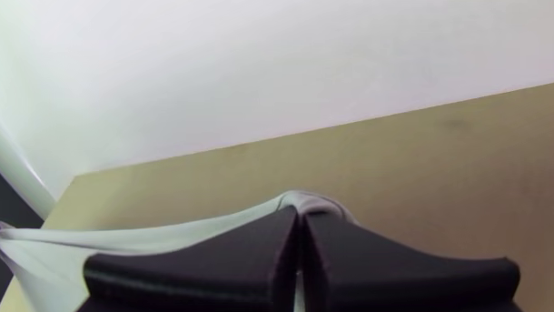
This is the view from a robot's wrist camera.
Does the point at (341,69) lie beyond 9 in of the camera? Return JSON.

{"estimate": true}

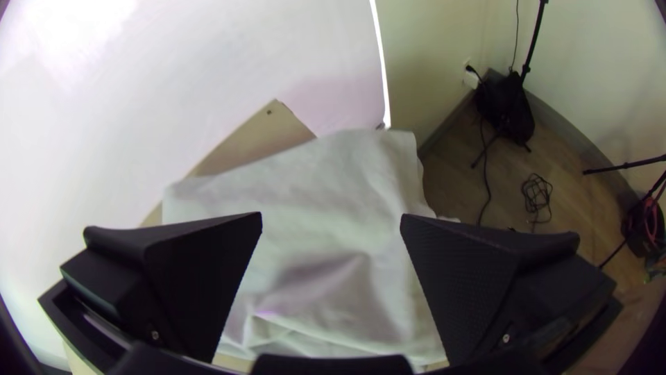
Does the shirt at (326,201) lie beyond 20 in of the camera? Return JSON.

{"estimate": false}

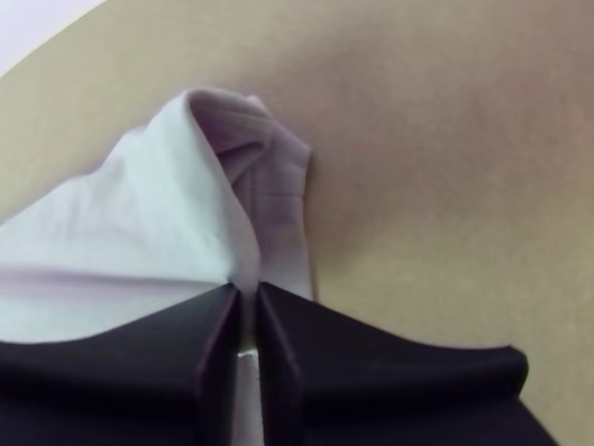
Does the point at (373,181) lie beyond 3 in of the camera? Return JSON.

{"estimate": true}

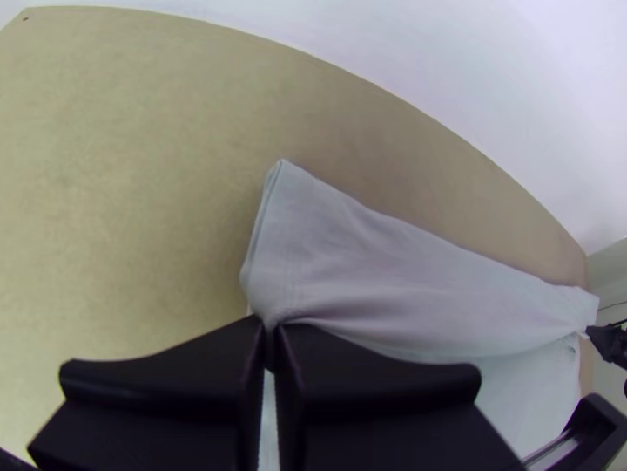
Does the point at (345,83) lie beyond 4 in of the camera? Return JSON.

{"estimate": true}

